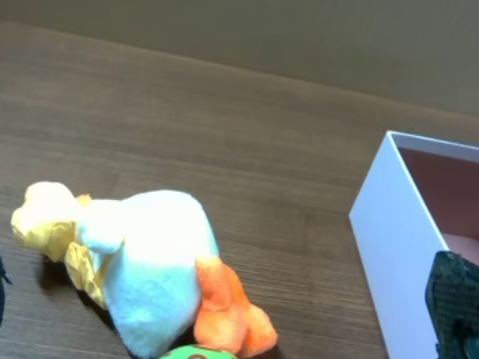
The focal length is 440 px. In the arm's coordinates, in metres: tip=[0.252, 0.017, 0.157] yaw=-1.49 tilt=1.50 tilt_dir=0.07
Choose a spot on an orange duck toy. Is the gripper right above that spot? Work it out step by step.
Orange duck toy: at (234, 328)
Spot straight below the gripper: below the image
Offset right in the image ≈ 0.037 m
Offset up in the image ≈ 0.086 m
Image right, in the arm's axes = (cos(yaw), sin(yaw)) = (cos(-1.49), sin(-1.49)) = (0.081, -0.997)
Image up, in the arm's axes = (-sin(yaw), cos(yaw)) = (0.997, 0.081)
Move = offset right × image right + offset up × image up = 0.037 × (0.081, -0.997) + 0.086 × (0.997, 0.081) = (0.089, -0.030) m
Goal = tip + move = (0.252, 0.017) + (0.089, -0.030) = (0.341, -0.013) m
Distance to move = √(0.089² + (-0.030)²) = 0.094 m
Lined up (within 0.02 m)? 0.094 ≥ 0.02, so no
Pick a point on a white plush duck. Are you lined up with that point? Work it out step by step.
White plush duck: at (128, 244)
Spot straight below the gripper: below the image
Offset right in the image ≈ -0.028 m
Offset up in the image ≈ 0.109 m
Image right, in the arm's axes = (cos(yaw), sin(yaw)) = (cos(-1.49), sin(-1.49)) = (0.081, -0.997)
Image up, in the arm's axes = (-sin(yaw), cos(yaw)) = (0.997, 0.081)
Move = offset right × image right + offset up × image up = -0.028 × (0.081, -0.997) + 0.109 × (0.997, 0.081) = (0.106, 0.037) m
Goal = tip + move = (0.252, 0.017) + (0.106, 0.037) = (0.358, 0.054) m
Distance to move = √(0.106² + 0.037²) = 0.112 m
Lined up (within 0.02 m)? 0.112 ≥ 0.02, so no
